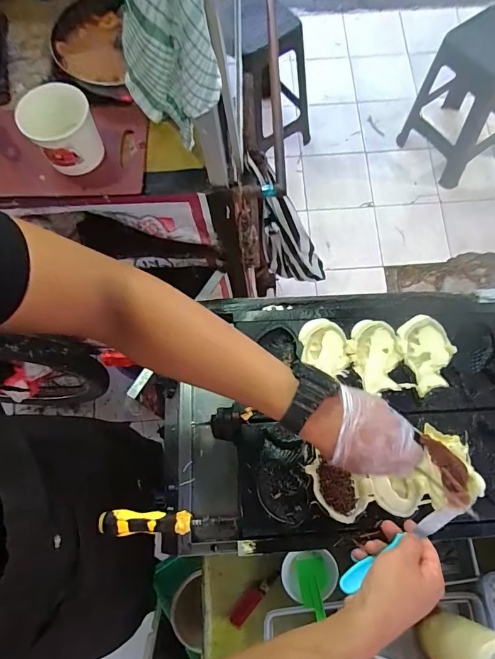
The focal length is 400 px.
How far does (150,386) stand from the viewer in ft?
2.749

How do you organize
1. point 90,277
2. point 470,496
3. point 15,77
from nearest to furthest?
point 90,277
point 470,496
point 15,77

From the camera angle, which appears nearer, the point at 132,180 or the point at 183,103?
the point at 183,103

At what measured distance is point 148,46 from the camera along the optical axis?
461 millimetres

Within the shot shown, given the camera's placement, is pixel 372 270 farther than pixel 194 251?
Yes

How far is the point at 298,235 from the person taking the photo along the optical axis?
1204 mm

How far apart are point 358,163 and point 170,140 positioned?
1.371 metres

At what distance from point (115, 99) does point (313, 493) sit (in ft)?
2.518

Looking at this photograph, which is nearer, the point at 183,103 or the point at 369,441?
the point at 369,441

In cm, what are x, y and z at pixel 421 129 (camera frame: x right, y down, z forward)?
(79.8, -84.9, 188.1)

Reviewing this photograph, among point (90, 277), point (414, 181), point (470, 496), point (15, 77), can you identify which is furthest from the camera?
point (414, 181)

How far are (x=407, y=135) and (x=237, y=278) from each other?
4.637 feet

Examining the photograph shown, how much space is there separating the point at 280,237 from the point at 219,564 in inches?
35.17

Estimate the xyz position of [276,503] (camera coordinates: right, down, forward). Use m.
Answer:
(0.043, 0.247, 0.510)

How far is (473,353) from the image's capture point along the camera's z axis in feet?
1.926

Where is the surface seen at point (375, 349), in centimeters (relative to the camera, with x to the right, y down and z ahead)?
(20.3, 4.0, 60.0)

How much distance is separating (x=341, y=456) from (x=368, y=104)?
2.059 meters

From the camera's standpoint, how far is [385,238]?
1776 millimetres

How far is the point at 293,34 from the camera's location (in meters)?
1.616

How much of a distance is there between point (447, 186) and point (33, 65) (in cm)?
157.2

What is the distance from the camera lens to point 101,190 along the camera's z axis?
738 millimetres

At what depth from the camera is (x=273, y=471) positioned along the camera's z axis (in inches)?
20.90

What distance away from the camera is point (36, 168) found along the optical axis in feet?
2.543
